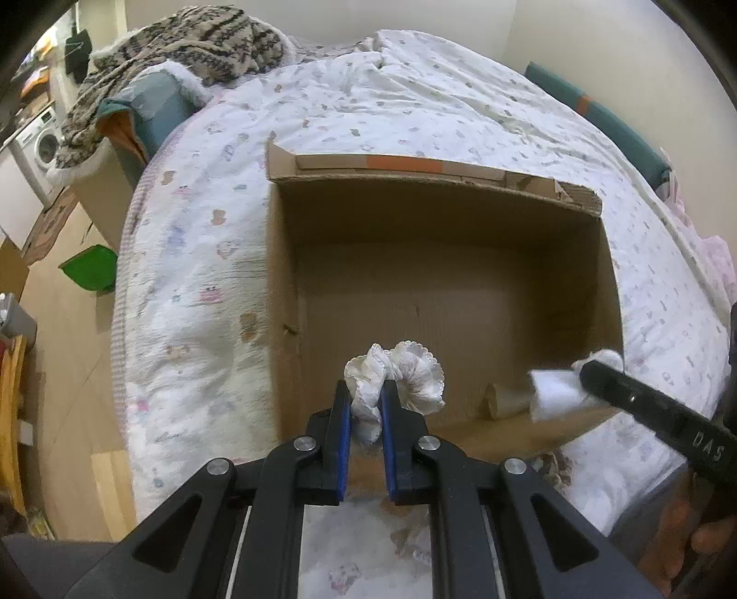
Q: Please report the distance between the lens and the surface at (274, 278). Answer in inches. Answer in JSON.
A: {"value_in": 5.5}
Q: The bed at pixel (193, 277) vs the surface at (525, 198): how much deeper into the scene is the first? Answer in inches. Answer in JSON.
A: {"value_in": 3.4}
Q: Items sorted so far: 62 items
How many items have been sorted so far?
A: 62 items
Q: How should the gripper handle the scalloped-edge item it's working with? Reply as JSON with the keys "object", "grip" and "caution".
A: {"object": "white scalloped-edge cloth", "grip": "pinch a gathered fold gently between the two jaws", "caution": "keep the loose edges from snagging on the box"}
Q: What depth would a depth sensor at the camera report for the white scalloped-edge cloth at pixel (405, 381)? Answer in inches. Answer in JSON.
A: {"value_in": 4.7}
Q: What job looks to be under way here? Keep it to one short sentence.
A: Small white cloth items are apparently being moved into or out of a cardboard box.
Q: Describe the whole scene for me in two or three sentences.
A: An open cardboard box sits on a bed covered with a white patterned sheet, and black gripper jaws hold a crumpled white cloth over it. A second black tool on the right, with a hand near it, holds another white item at the box's edge. To the left is a light floor with a green object on it, and a white front-loading washing machine stands farther back.
